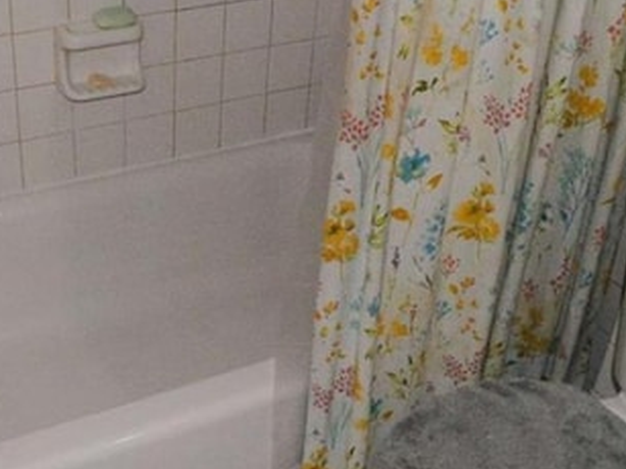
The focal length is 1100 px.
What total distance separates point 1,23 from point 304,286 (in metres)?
0.71

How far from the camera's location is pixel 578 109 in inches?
68.3

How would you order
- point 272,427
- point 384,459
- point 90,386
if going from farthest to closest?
1. point 90,386
2. point 272,427
3. point 384,459

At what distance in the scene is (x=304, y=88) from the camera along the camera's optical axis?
2.33m

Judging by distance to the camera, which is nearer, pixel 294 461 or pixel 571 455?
pixel 571 455

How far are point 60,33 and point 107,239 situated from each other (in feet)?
1.46

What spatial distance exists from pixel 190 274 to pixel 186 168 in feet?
0.79

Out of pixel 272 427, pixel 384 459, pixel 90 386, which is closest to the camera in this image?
pixel 384 459

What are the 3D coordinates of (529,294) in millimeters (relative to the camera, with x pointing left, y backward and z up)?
(-371, -1918, -104)

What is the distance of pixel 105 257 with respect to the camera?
2.20m

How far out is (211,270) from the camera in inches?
92.3

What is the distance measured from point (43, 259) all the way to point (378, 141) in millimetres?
880

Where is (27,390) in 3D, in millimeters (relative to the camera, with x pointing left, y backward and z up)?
(550, -2082, -300)

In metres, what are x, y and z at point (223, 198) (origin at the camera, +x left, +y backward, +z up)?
(0.19, -2.29, 0.07)

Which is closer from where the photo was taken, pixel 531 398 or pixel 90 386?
pixel 531 398

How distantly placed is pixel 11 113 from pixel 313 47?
655mm

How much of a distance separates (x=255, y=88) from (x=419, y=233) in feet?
2.47

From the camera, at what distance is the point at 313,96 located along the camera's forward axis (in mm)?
2350

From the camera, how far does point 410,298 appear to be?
169cm

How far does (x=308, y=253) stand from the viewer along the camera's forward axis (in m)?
1.72

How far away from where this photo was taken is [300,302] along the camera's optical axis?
5.77 feet

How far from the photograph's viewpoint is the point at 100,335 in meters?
2.21

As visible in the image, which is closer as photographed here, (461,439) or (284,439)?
(461,439)
